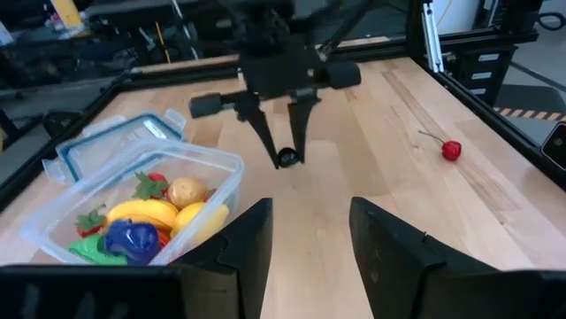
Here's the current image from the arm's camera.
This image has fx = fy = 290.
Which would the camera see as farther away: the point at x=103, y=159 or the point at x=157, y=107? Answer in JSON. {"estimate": "point at x=157, y=107"}
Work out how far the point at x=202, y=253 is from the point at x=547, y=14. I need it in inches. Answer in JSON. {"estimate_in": 36.3}
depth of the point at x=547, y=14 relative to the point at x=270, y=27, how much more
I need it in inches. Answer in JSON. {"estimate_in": 15.1}
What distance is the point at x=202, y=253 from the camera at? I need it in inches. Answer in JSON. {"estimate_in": 2.6}
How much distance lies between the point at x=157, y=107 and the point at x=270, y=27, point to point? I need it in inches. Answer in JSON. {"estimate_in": 16.5}
